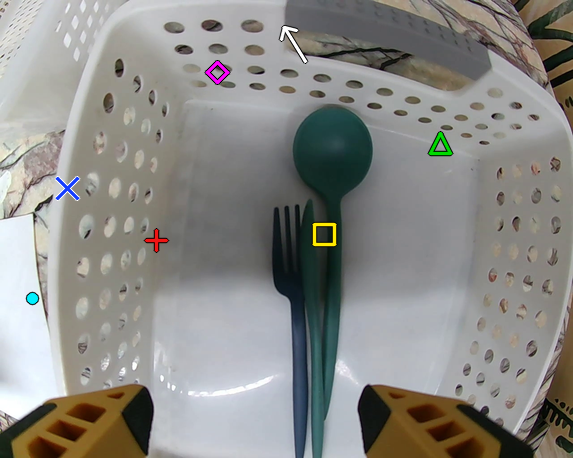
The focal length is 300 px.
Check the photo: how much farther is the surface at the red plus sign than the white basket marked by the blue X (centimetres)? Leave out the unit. 7.3
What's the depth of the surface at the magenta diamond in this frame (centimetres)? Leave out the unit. 12.3
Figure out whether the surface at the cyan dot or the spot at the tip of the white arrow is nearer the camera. spot at the tip of the white arrow
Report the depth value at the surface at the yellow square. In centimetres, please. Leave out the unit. 15.4
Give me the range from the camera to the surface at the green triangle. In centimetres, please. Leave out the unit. 14.9
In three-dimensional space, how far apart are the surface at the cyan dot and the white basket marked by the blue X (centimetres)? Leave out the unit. 15.0
